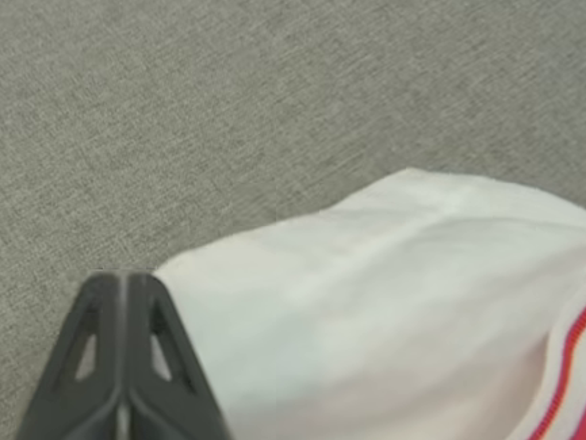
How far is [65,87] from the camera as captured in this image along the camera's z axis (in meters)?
0.20

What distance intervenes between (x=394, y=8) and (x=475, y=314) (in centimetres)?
10.6

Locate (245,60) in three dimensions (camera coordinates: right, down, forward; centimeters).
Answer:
(-1.5, -5.1, 21.7)

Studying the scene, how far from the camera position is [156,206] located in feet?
0.62

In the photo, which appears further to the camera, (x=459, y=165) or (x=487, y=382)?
(x=459, y=165)

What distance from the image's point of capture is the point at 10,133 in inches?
7.60

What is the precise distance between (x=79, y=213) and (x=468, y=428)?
4.62 inches

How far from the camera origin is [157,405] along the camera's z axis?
0.08 m

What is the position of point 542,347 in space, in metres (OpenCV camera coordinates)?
(0.062, 0.033, 0.191)

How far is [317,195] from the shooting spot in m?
0.20

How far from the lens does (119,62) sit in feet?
0.69

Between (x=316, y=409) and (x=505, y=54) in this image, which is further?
(x=505, y=54)

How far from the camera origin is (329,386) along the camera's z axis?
16.7 cm

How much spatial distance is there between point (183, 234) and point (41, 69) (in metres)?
0.07

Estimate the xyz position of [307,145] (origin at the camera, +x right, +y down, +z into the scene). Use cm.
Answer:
(0.4, -2.2, 20.7)

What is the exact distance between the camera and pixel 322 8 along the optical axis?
23.1cm

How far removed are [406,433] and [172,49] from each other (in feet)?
0.44

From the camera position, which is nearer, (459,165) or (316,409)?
(316,409)

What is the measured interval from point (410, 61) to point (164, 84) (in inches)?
3.02

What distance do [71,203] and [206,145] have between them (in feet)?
0.14

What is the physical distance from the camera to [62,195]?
7.32 inches
